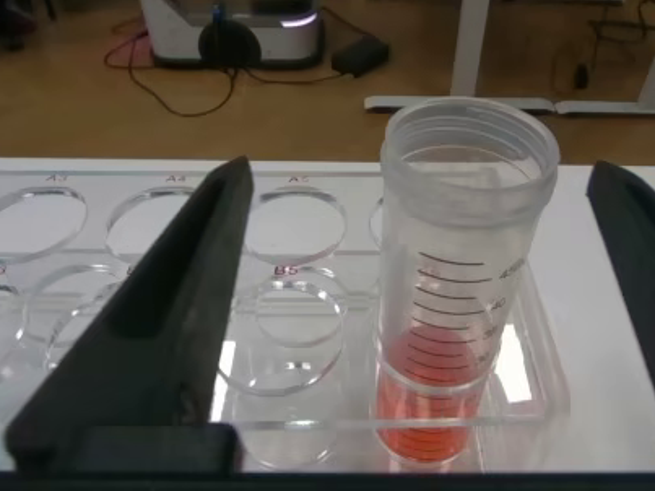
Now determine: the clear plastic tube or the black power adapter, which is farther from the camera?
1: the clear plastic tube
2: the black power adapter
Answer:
2
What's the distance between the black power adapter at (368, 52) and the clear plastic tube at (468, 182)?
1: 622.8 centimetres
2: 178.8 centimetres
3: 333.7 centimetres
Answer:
2
